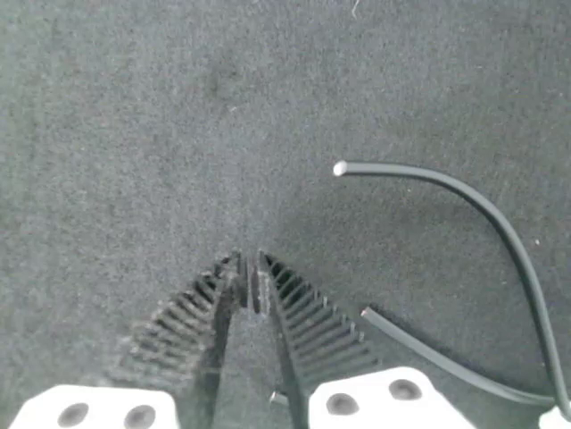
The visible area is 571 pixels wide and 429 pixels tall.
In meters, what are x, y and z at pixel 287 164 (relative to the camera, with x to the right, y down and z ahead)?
(0.002, -0.015, 0.140)

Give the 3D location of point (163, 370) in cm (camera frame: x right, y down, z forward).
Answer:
(-2.3, 3.1, 7.9)

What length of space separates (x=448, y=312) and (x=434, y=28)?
3.85 inches

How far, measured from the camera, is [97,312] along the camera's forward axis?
0.482ft

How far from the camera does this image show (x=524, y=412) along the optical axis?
150 mm

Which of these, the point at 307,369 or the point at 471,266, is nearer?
the point at 307,369

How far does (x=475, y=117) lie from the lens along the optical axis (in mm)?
138

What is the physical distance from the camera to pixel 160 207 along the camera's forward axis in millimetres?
142

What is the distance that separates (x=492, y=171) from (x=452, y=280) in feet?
0.132

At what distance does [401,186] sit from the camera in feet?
0.461

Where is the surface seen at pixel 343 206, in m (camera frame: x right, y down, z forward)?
(0.022, -0.001, 0.142)

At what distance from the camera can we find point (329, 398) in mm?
71

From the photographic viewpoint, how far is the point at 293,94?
13.7 cm

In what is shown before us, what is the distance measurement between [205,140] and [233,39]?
1.36 inches

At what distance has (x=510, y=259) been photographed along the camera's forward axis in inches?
5.67

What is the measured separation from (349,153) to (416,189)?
0.087 feet

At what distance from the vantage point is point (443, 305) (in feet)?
0.477

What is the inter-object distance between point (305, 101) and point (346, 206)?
39 mm

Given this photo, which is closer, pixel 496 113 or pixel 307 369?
pixel 307 369

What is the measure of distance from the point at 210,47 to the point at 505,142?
105 mm
